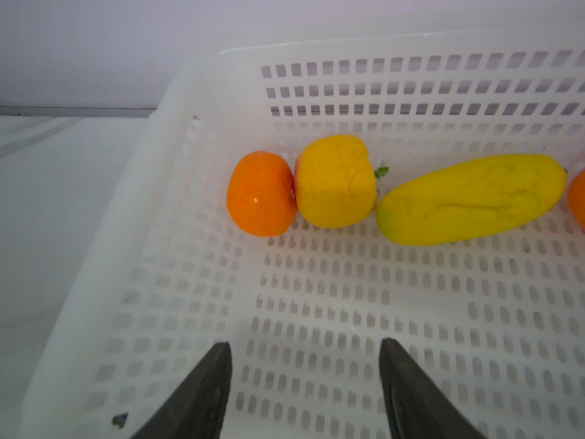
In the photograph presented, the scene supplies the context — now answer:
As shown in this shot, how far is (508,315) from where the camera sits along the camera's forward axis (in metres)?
0.161

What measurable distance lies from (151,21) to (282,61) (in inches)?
6.65

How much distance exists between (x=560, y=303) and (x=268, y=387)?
203 millimetres

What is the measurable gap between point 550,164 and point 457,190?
0.060 meters

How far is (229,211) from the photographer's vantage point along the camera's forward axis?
0.181 meters

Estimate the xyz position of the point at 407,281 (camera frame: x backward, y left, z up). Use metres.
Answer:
(-0.181, -0.086, -0.043)

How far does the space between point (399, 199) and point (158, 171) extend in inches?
5.68

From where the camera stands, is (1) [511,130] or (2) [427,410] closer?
(2) [427,410]

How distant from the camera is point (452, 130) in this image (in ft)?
0.551

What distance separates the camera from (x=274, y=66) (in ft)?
0.530

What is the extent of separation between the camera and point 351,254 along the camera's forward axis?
196 mm

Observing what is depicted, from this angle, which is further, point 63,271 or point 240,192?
point 63,271

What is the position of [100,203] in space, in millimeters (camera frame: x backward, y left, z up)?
(-281, 211, 17)

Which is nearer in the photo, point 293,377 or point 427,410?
point 427,410

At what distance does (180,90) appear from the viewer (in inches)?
6.09

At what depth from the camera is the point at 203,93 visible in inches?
6.40

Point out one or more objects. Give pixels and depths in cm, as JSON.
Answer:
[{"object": "white basket", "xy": [411, 90], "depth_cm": 15.6}, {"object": "elongated yellow fruit", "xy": [472, 199], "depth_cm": 14.5}]

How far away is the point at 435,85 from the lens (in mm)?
148
